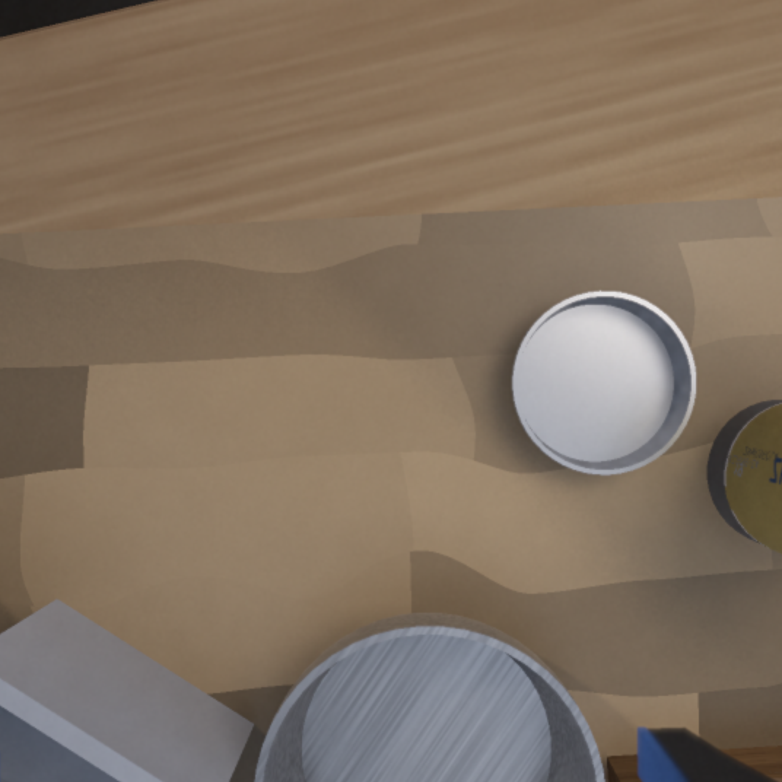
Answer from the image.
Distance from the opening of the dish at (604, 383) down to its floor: 0.5 inches
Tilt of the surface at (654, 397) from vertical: 90°
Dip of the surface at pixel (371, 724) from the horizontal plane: 0°
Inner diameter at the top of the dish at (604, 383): 2.1 inches
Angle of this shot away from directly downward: 1°
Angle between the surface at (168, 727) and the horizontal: 90°
